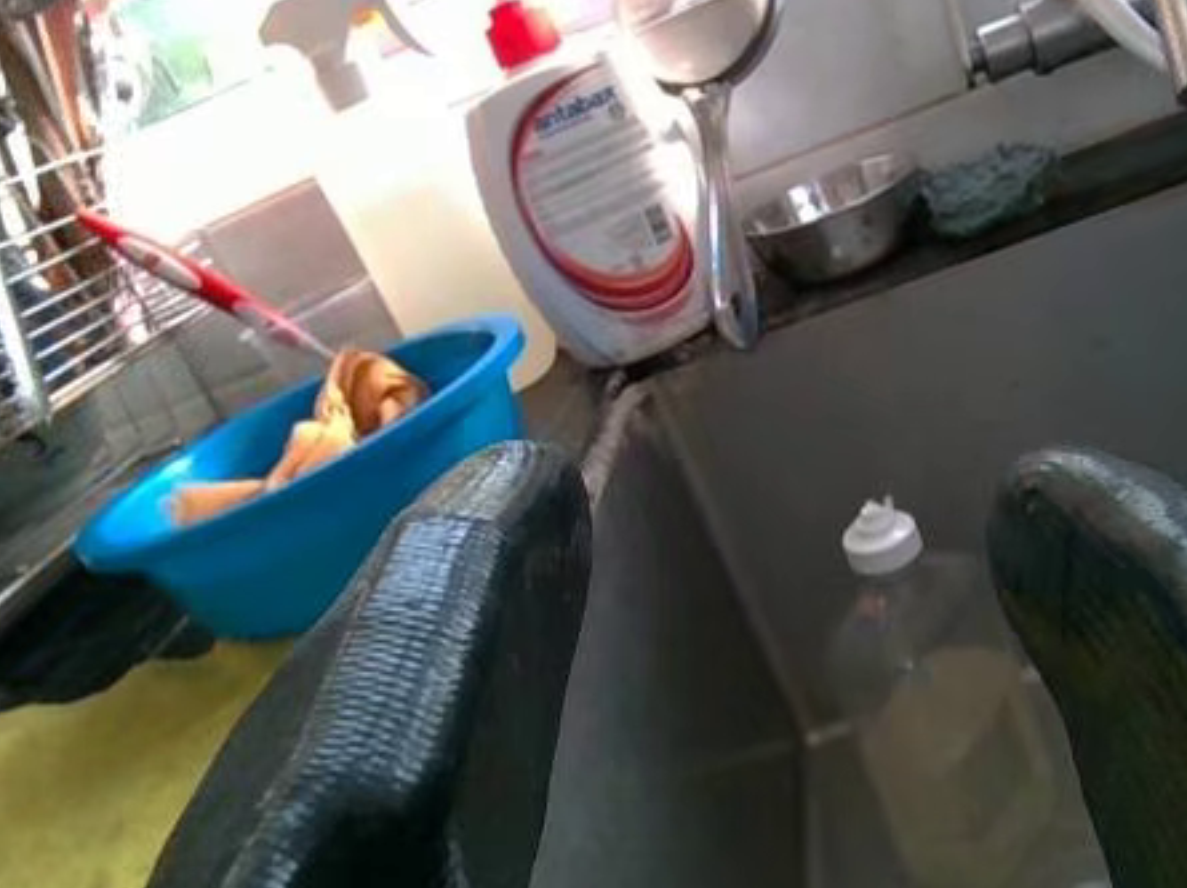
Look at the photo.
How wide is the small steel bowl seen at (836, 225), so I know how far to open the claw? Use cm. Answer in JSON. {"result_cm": 7.3}
